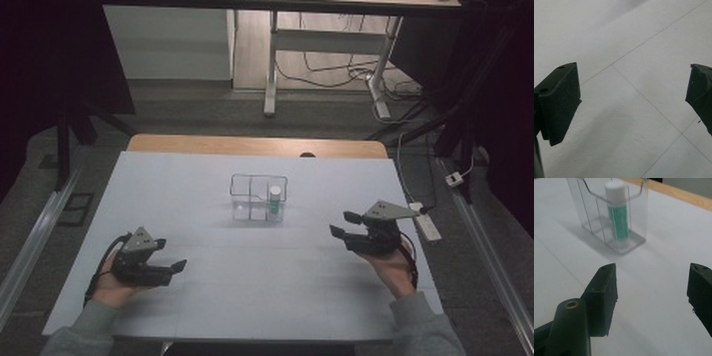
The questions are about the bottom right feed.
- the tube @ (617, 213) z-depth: 21.1cm
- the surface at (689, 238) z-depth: 27.4cm
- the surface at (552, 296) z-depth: 21.8cm
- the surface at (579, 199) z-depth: 26.8cm
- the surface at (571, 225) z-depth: 33.3cm
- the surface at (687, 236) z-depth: 27.7cm
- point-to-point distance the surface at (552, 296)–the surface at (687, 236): 23.1cm
